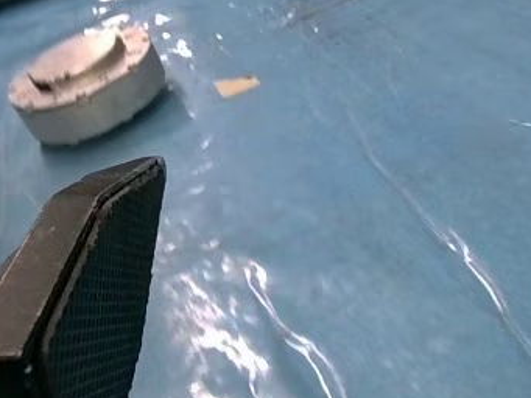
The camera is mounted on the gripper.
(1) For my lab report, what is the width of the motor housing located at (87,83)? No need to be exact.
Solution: Around 8 cm across.
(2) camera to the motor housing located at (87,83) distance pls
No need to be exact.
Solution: 33 cm, roughly.
